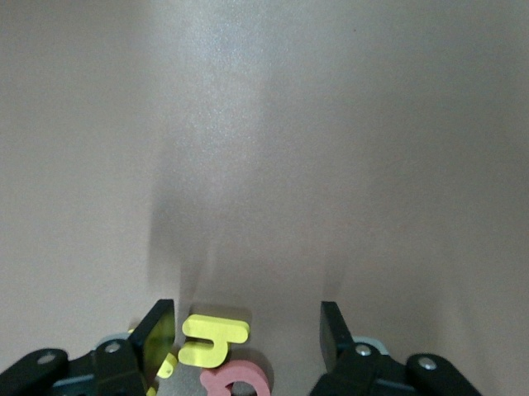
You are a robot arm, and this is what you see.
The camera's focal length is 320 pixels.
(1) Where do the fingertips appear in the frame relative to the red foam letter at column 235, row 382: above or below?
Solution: Above.
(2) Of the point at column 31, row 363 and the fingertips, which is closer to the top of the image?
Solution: The fingertips.
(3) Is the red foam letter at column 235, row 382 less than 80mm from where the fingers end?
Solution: Yes.
